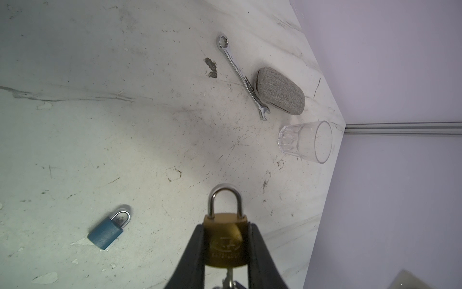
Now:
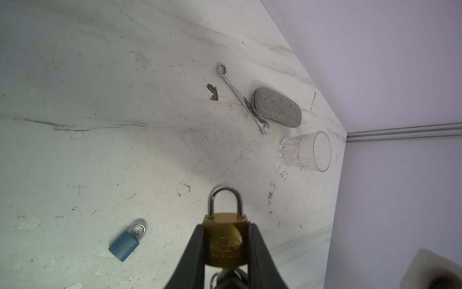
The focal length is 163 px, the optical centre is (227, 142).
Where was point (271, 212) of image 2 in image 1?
[264, 200]
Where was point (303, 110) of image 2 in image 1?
[306, 96]
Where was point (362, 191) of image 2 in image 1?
[354, 183]
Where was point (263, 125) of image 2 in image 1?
[264, 110]
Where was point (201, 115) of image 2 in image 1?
[197, 94]
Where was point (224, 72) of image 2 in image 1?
[226, 46]
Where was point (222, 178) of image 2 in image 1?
[217, 165]
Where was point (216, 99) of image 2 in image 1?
[214, 76]
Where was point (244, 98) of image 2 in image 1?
[245, 78]
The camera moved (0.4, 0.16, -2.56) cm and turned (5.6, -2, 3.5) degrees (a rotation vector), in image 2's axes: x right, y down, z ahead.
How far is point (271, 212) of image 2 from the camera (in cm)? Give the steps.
Match in image 1: (264, 200)
Lens distortion: small, but non-square pixels can throw off triangulation
Depth by eye ~ 37.9 cm
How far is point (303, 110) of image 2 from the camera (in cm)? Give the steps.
Match in image 1: (306, 96)
Lens distortion: small
Without the rotation = (306, 96) rotated by (-5.6, 2, -3.5) degrees = (309, 107)
Disparity in x = 309 - 303 = 6 px, too small to triangulate
Depth by eye ~ 48.3 cm
